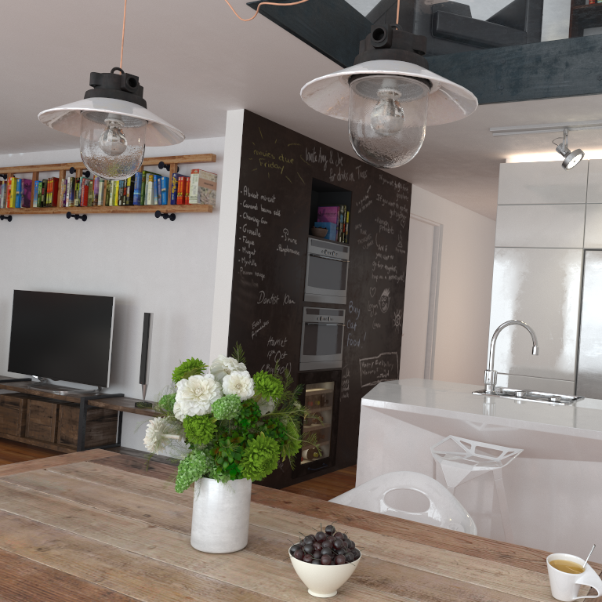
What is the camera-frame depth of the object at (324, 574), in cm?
139.5
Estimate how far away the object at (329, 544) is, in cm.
139.6
